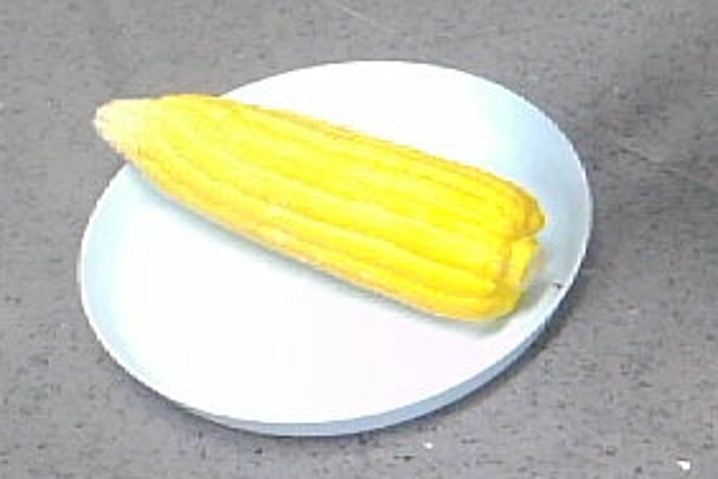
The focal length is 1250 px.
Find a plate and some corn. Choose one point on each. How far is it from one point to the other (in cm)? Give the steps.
Plate: at (245, 335), depth ≈ 43.2 cm
Corn: at (421, 230), depth ≈ 40.2 cm
Offset across the image ≈ 7.0 cm
Depth offset = 43.2 - 40.2 = 3.0 cm
Total distance = √(offset across the image² + depth offset²) = √(7.0² + 3.0²) = 7.6 cm
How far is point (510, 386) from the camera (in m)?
0.407
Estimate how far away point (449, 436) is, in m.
0.397
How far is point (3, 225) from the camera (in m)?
0.495
